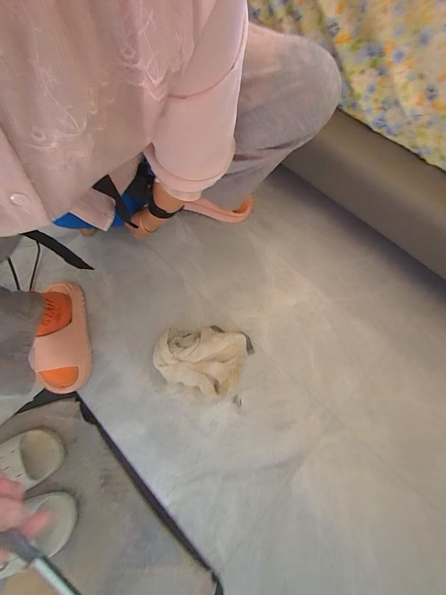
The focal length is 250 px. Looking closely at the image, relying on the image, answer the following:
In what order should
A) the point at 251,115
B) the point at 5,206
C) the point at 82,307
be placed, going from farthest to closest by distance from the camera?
the point at 82,307, the point at 251,115, the point at 5,206

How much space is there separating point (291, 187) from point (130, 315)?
1.887 feet

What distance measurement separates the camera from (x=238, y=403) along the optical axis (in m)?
0.575

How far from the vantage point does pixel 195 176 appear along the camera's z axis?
343 mm

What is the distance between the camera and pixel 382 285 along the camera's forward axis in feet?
2.130

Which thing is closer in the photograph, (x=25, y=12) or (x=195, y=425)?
(x=25, y=12)

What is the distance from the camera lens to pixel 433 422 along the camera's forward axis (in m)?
0.546

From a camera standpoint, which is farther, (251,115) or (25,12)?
(251,115)

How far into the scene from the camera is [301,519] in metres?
0.505

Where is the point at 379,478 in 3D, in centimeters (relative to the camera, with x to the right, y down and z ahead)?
(32.0, 37.0, 52.0)

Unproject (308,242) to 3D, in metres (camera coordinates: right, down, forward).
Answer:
(0.234, -0.150, 0.691)

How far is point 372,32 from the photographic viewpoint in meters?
0.411

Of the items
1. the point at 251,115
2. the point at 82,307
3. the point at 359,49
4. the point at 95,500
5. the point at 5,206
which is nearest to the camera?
the point at 5,206

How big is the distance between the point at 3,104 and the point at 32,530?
0.302 m

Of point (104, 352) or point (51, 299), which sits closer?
point (51, 299)

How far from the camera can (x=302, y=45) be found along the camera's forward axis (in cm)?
31.8

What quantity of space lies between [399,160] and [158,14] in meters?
0.561

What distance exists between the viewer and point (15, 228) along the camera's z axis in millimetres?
193

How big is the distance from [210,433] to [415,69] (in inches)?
29.88

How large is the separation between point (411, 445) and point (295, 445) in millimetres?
239

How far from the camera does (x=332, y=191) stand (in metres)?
0.700

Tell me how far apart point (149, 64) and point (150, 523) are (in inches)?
27.83

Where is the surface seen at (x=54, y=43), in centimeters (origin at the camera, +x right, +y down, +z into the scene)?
(-8.6, -13.0, 13.0)
